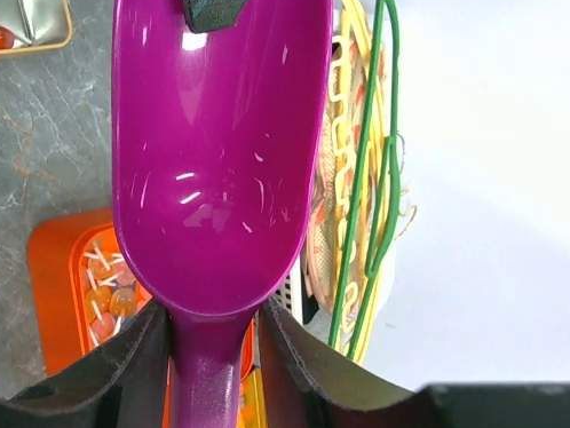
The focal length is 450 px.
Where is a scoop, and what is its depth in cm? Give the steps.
Position in the image: (218, 109)
Edges: (118, 240), (302, 240)
Size in the image = 302 - 118 = 184 px
Actual size ≈ 5.3 cm
Distance = focal length · actual size / size in the image = 450 · 5.3 / 184 = 13.0 cm
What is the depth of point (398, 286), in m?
0.667
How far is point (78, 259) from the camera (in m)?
0.274
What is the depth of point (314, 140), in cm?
12.8
